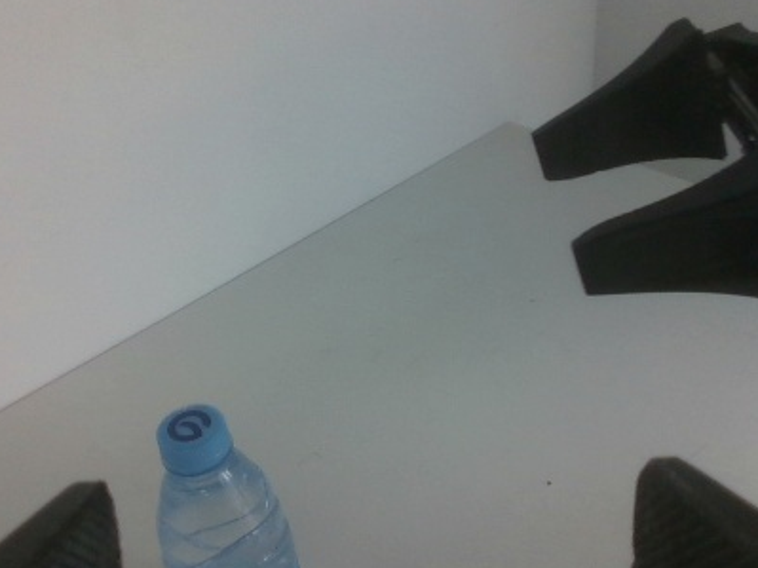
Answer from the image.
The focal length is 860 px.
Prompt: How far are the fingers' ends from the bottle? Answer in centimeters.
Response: Roughly 28.1 centimeters.

